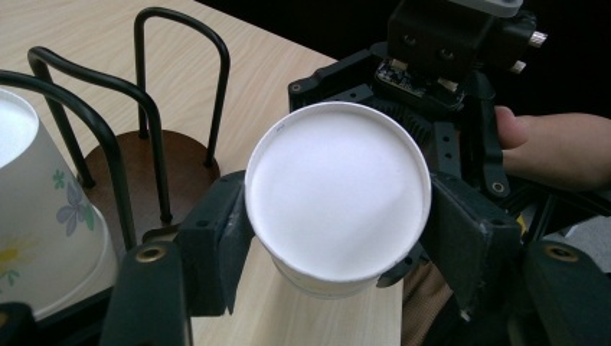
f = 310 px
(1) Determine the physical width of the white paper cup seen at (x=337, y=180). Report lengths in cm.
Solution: 4.9 cm
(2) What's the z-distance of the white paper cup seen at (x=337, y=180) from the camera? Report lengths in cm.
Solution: 8.6 cm
